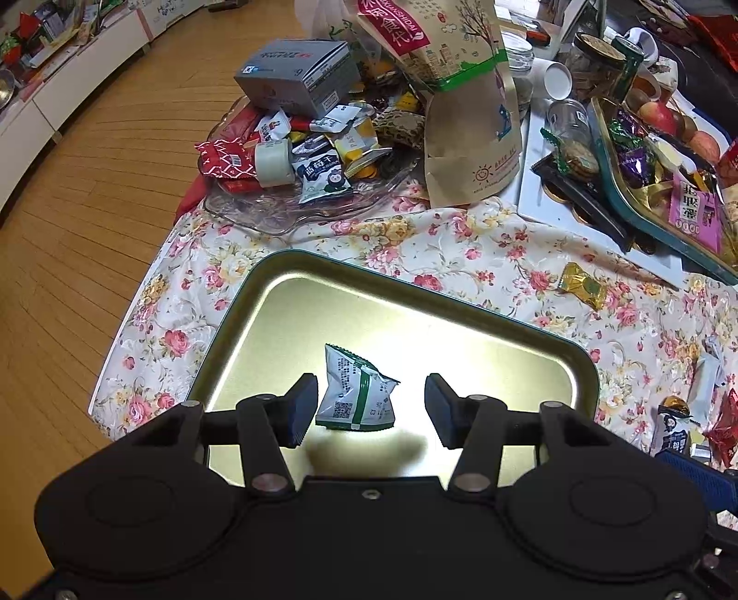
If this photo is mirrored horizontally, which side of the gold candy at pixel [575, 280] will the white-and-green snack packet at pixel [354, 403] be on, right or left?
Right.

If a scanner bar swept this photo starting at its right side, which would it pass over later, the gold candy at pixel [575, 280] or the white-and-green snack packet at pixel [354, 403]?
The white-and-green snack packet.

